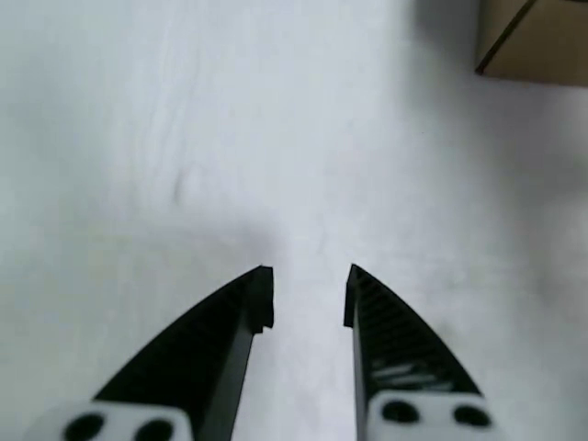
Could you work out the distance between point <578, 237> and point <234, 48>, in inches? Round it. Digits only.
7
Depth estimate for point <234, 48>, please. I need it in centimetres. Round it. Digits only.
19
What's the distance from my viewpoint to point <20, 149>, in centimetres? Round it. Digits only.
18
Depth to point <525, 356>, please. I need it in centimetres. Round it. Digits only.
16
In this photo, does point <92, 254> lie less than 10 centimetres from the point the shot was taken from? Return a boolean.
False
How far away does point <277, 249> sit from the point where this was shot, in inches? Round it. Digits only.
7
